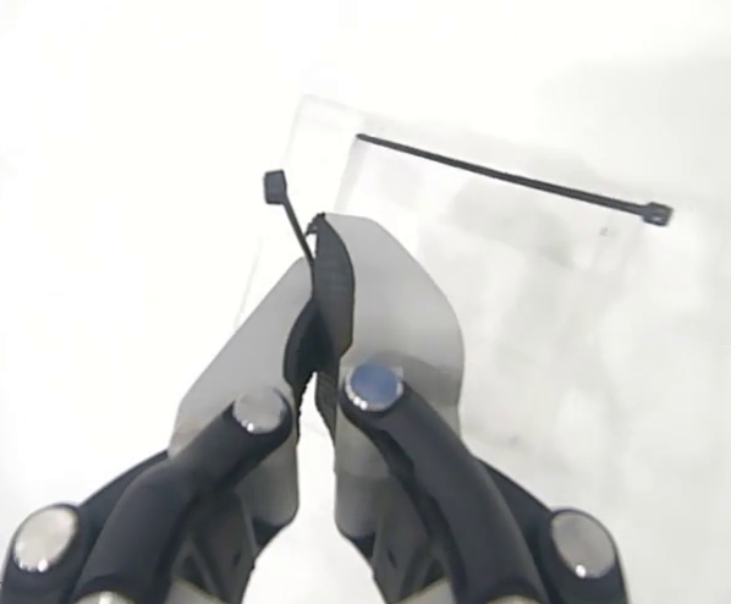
Which one's nearer, the spot at pixel column 171, row 157 or the spot at pixel column 540, row 322?
[a] the spot at pixel column 171, row 157 [b] the spot at pixel column 540, row 322
[b]
the spot at pixel column 62, row 417 or the spot at pixel column 262, row 230 nearer to camera
[a] the spot at pixel column 262, row 230 [b] the spot at pixel column 62, row 417
[a]
Say the depth of the spot at pixel column 106, row 520.
[a] 12.1cm [b] 7.6cm
[b]
